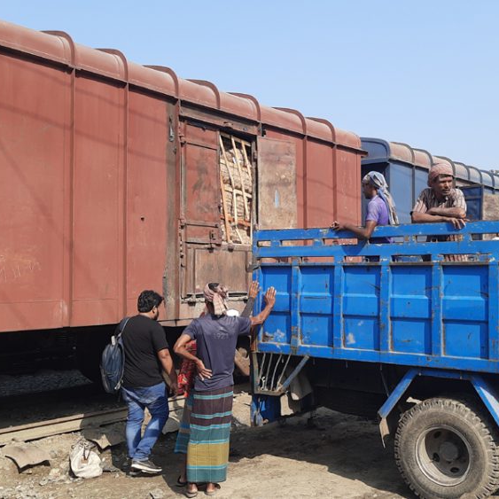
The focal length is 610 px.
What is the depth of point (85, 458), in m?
5.26
